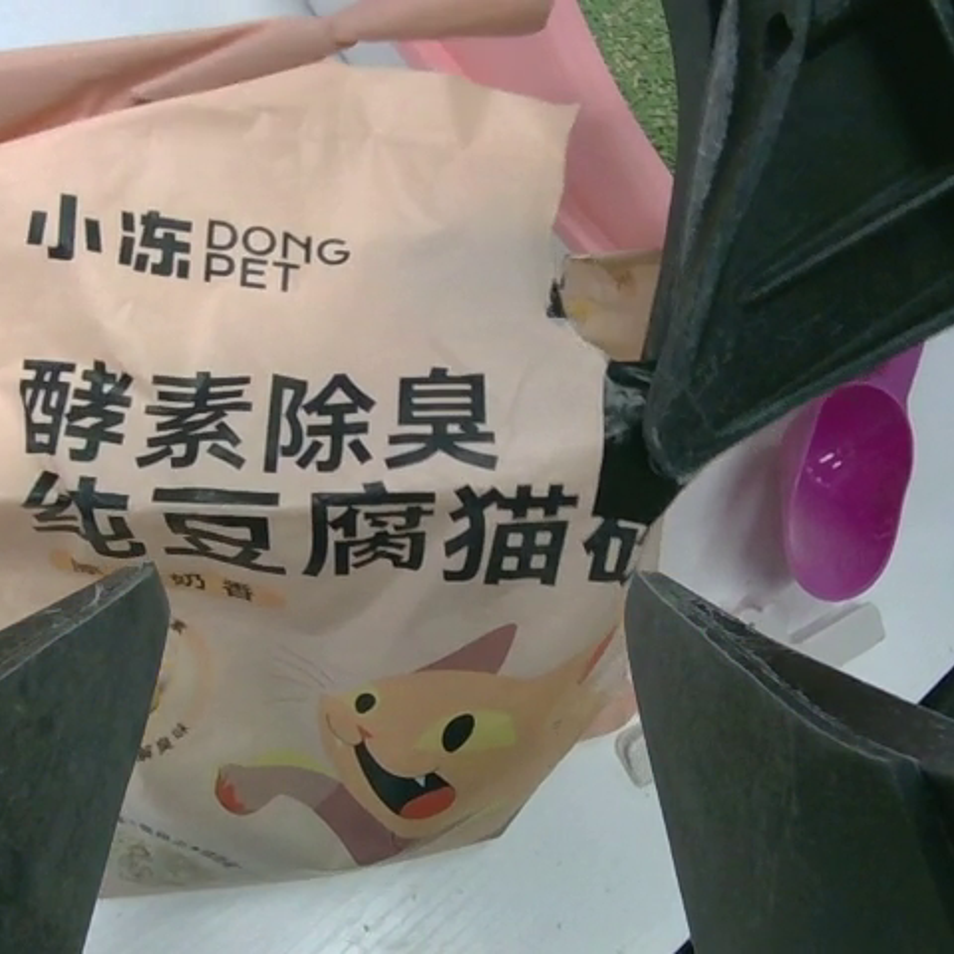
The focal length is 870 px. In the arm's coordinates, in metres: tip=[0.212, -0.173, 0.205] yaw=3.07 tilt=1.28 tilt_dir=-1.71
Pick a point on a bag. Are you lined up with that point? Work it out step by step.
Bag: at (158, 336)
Where the gripper would land if it went straight down: (351, 644)
Gap right in the picture ≈ -0.048 m
Gap up in the picture ≈ 0.057 m
Picture right, in the arm's axes = (cos(yaw), sin(yaw)) = (cos(3.07), sin(3.07)) = (-0.997, 0.072)
Picture up, in the arm's axes = (-sin(yaw), cos(yaw)) = (-0.072, -0.997)
Move = gap right * picture right + gap up * picture up = -0.048 * (-0.997, 0.072) + 0.057 * (-0.072, -0.997) = (0.044, -0.060) m
New position = tip + move = (0.212, -0.173) + (0.044, -0.060) = (0.256, -0.233) m
Length of the move = sqrt(0.044^2 + (-0.060)^2) = 0.074 m
Lined up (within 0.02 m)? 0.074 >= 0.02, so no
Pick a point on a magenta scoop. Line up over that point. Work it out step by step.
Magenta scoop: at (849, 446)
Where the gripper would land if it went straight down: (351, 644)
Gap right in the picture ≈ 0.258 m
Gap up in the picture ≈ 0.137 m
Picture right, in the arm's axes = (cos(yaw), sin(yaw)) = (cos(3.07), sin(3.07)) = (-0.997, 0.072)
Picture up, in the arm's axes = (-sin(yaw), cos(yaw)) = (-0.072, -0.997)
Move = gap right * picture right + gap up * picture up = 0.258 * (-0.997, 0.072) + 0.137 * (-0.072, -0.997) = (-0.267, -0.118) m
New position = tip + move = (0.212, -0.173) + (-0.267, -0.118) = (-0.055, -0.291) m
Length of the move = sqrt((-0.267)^2 + (-0.118)^2) = 0.292 m
Lined up already (within 0.02 m)? 0.292 >= 0.02, so no
